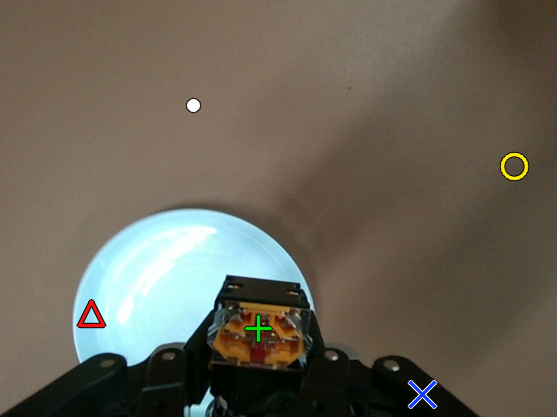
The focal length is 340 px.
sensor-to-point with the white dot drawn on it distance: 265 millimeters
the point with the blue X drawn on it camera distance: 96 millimeters
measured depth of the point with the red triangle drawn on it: 264 millimeters
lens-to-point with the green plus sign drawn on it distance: 131 millimeters
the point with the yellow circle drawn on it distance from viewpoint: 282 millimeters
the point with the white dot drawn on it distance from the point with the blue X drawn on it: 244 millimeters
